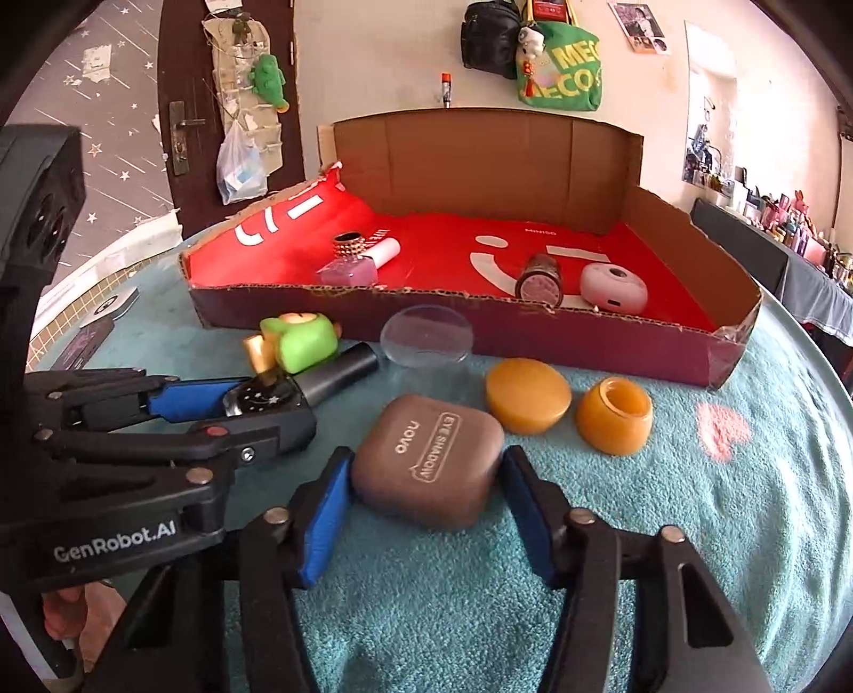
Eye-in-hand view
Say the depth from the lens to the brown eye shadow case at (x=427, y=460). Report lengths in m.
0.104 metres
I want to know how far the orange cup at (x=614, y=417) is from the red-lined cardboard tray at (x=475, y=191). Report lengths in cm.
31.7 centimetres
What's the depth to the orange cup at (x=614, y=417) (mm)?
117 millimetres
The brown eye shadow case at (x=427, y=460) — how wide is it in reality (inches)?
1.8 inches
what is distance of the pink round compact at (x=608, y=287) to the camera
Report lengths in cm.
18.9 centimetres
